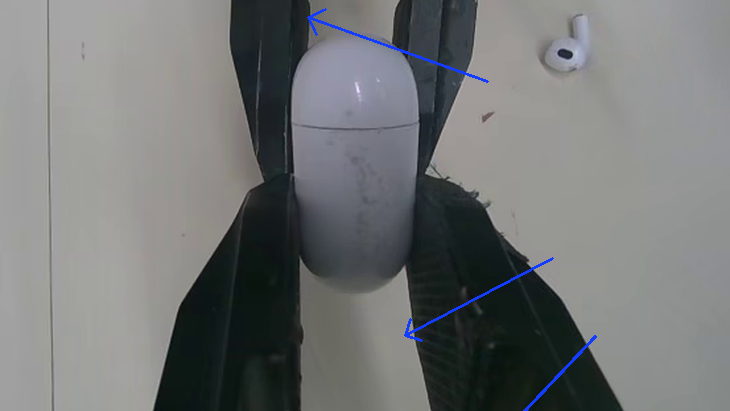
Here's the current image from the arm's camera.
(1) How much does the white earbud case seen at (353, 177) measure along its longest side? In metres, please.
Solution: 0.043
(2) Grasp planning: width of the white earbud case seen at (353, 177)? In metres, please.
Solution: 0.020
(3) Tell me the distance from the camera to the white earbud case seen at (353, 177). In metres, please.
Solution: 0.080
